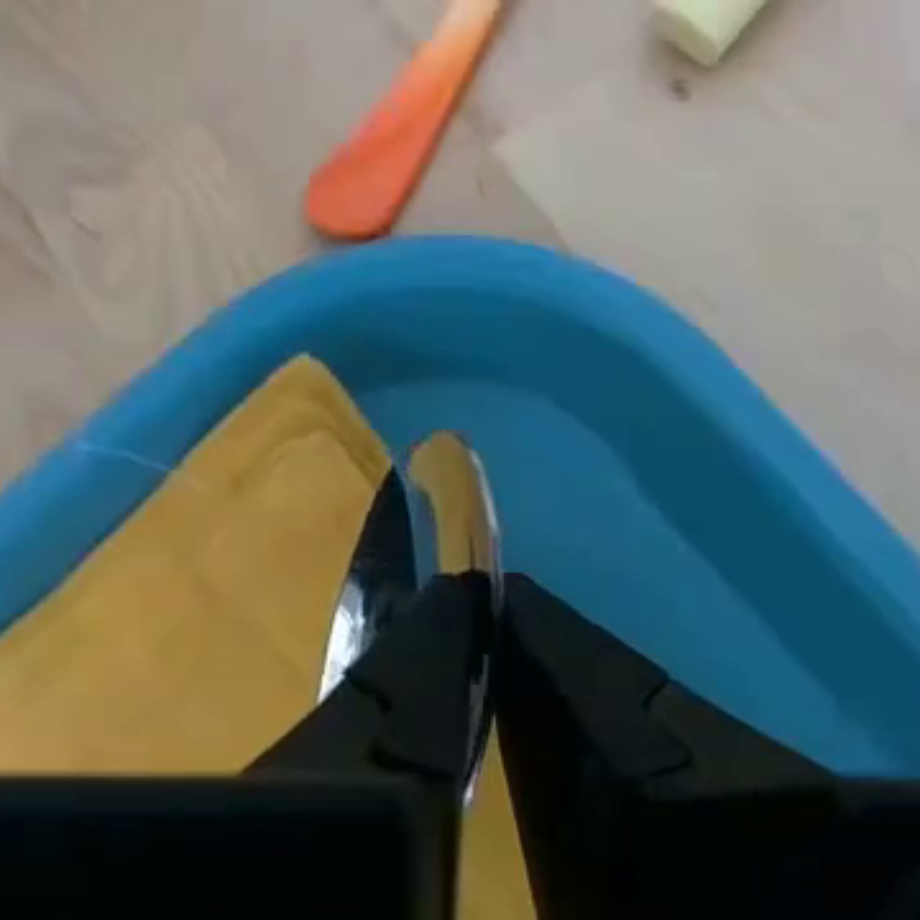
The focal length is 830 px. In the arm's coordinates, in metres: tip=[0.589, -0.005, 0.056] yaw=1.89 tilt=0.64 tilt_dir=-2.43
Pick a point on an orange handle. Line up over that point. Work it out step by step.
Orange handle: at (397, 126)
Spot straight below the gripper: (523, 626)
Error right in the image ~ -0.023 m
Error up in the image ~ 0.109 m
Image right, in the arm's axes = (cos(yaw), sin(yaw)) = (cos(1.89), sin(1.89)) = (-0.314, 0.949)
Image up, in the arm's axes = (-sin(yaw), cos(yaw)) = (-0.949, -0.314)
Move = error right * image right + error up * image up = -0.023 * (-0.314, 0.949) + 0.109 * (-0.949, -0.314) = (-0.096, -0.056) m
Target = tip + move = (0.589, -0.005) + (-0.096, -0.056) = (0.493, -0.061) m
Length of the move = sqrt((-0.096)**2 + (-0.056)**2) = 0.111 m
Lined up before moving (within 0.02 m)? 0.111 >= 0.02, so no
